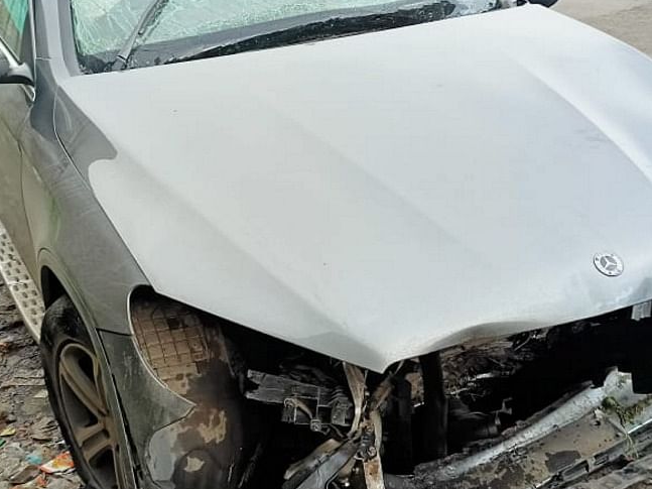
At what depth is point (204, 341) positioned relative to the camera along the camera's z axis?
2.14 meters

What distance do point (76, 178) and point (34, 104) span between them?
17.9 inches

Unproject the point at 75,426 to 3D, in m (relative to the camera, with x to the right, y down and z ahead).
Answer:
(-0.76, 0.55, 2.69)

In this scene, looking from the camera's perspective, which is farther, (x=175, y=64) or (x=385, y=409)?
(x=175, y=64)

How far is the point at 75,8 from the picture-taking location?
283 cm

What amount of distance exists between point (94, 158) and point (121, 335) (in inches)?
20.8

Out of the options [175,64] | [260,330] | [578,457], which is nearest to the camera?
[260,330]

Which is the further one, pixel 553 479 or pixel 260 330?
pixel 553 479

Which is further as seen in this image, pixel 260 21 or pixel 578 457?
pixel 260 21

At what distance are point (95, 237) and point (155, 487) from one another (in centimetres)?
64

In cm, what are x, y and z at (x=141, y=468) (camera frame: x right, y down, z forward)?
(-43, 53, 209)

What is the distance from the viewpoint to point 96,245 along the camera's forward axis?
7.33 ft

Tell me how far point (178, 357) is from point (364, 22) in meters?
1.47

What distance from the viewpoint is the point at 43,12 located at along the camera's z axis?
2788mm

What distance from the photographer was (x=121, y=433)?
2.18 metres

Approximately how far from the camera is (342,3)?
122 inches

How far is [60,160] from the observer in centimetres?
248

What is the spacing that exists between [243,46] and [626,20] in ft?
19.8

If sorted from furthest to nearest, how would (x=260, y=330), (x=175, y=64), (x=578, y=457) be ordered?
(x=175, y=64), (x=578, y=457), (x=260, y=330)

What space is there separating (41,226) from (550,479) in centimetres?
156

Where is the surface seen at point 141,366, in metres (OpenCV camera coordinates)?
(-0.43, 0.28, 2.07)

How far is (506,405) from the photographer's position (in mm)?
2428

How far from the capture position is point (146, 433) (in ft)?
6.79
